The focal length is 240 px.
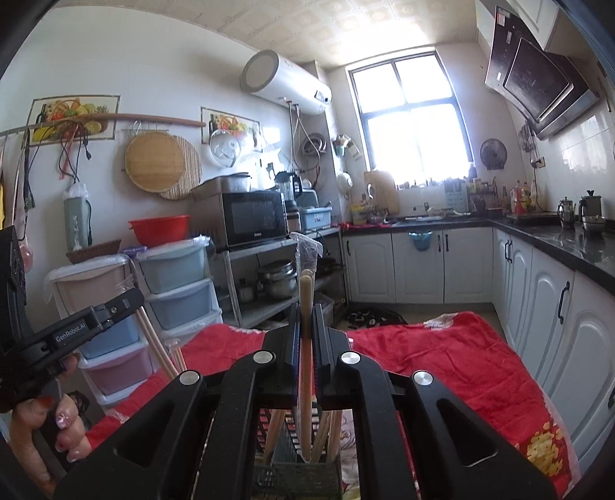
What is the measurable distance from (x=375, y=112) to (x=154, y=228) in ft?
8.069

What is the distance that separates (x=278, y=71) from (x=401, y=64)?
5.412 feet

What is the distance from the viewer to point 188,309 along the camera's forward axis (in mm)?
893

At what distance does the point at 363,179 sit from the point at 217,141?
1517mm

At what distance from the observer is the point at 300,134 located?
2061 millimetres

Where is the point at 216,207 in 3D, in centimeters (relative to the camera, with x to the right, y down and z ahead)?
(-42.5, -21.8, 105.9)

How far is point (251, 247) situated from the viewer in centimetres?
113.5

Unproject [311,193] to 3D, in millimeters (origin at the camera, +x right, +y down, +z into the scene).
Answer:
(52, -505, 1950)

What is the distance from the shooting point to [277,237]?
51.23 inches

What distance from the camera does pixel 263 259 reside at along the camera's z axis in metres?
1.737

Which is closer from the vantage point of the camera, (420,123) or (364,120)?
(420,123)

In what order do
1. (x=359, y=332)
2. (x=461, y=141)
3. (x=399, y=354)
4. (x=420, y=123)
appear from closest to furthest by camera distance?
(x=399, y=354) < (x=359, y=332) < (x=461, y=141) < (x=420, y=123)

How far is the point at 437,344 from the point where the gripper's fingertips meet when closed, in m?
0.443

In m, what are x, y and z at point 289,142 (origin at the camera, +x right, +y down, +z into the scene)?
(-0.151, -1.045, 2.050)

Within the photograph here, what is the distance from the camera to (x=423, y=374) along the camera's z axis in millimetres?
67

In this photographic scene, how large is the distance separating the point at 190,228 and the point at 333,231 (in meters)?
1.084

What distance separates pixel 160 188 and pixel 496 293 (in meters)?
2.230

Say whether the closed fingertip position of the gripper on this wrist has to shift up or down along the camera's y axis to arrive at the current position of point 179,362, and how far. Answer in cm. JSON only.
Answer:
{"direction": "down", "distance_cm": 8.5}

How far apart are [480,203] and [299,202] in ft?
5.266

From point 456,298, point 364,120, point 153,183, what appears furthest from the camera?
point 364,120

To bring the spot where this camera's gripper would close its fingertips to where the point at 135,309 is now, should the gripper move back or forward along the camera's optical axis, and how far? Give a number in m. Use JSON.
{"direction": "forward", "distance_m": 0.036}

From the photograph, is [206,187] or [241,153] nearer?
[206,187]

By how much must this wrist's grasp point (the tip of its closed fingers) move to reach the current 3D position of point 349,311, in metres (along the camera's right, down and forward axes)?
(0.390, 0.472, 1.876)

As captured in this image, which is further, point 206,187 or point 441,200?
point 441,200

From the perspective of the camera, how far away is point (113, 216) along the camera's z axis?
86.1cm

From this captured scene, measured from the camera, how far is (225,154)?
1.398 metres

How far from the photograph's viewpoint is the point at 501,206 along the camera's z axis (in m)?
1.496
